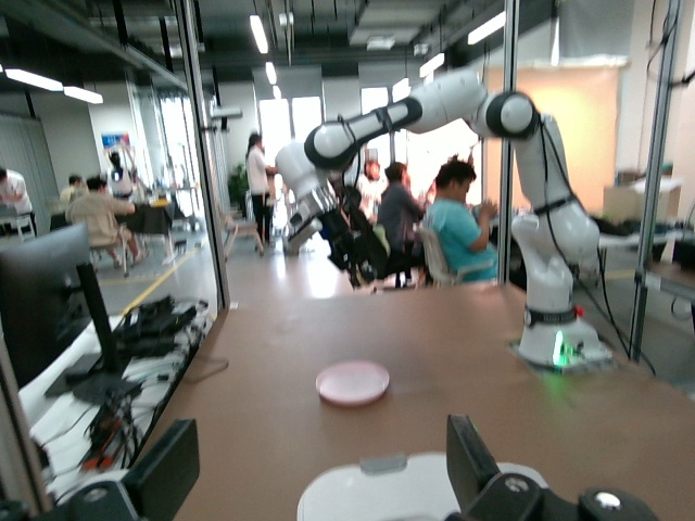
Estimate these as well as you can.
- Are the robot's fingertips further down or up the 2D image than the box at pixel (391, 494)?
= up
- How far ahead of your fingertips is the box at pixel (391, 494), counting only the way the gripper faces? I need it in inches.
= 13.2
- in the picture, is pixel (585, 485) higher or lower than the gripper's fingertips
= lower
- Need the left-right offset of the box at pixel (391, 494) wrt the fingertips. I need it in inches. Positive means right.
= 2.4
